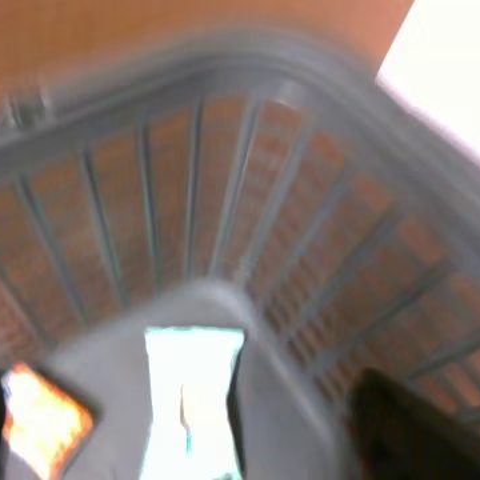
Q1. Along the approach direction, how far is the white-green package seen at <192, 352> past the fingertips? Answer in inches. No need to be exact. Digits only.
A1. 9

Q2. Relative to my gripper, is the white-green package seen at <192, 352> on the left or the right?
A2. right

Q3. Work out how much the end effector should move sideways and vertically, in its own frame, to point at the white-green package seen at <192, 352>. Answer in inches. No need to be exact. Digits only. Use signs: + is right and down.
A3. (1, 8)

